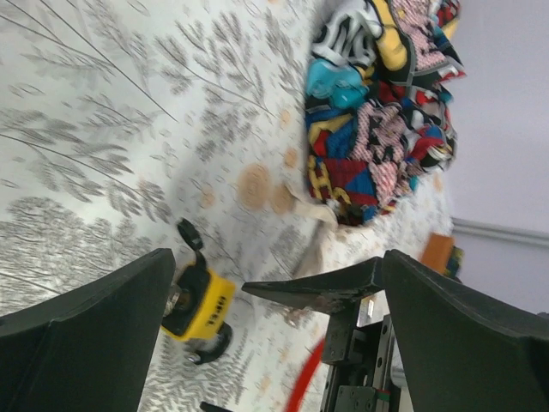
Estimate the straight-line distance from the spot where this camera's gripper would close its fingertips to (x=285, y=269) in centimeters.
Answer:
21.5

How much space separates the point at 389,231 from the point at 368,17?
0.33 meters

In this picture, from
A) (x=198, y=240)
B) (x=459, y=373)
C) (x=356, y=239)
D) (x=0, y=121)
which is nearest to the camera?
(x=459, y=373)

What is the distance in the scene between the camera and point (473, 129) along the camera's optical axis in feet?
2.25

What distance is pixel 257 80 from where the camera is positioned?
0.954 feet

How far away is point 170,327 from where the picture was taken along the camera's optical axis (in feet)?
0.77

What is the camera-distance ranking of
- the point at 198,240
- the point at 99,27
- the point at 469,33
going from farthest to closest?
the point at 469,33
the point at 198,240
the point at 99,27

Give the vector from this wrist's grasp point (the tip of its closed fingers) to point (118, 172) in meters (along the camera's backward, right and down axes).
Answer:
(-0.062, -0.090, -0.039)

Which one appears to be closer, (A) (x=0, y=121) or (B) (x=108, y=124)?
(A) (x=0, y=121)

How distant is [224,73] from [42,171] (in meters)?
0.14

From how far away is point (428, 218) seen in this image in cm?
75.5

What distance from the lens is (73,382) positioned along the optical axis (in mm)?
80

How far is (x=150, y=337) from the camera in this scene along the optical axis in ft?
0.41

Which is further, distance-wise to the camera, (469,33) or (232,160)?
(469,33)

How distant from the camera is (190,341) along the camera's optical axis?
273 mm

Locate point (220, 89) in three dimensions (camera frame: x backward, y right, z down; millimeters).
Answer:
(-262, -38, -82)

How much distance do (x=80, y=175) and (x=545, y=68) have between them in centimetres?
62.7

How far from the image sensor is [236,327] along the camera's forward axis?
313 millimetres

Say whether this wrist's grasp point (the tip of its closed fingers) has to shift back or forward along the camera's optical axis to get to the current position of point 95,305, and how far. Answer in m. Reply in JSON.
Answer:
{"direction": "back", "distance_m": 0.060}

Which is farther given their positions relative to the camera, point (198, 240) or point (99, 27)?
point (198, 240)

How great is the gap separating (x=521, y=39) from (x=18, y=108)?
0.60 metres

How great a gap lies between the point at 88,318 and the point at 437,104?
49.5cm

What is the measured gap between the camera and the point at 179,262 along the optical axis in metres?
0.26

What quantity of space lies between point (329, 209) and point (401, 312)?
0.855ft

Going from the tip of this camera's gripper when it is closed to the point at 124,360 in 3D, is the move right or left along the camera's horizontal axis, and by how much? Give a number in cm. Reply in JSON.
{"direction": "left", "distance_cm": 4.4}

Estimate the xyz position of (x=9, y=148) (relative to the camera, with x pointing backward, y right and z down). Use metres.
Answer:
(-0.168, -0.120, -0.026)

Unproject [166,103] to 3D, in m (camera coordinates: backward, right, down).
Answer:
(-0.230, -0.066, -0.063)
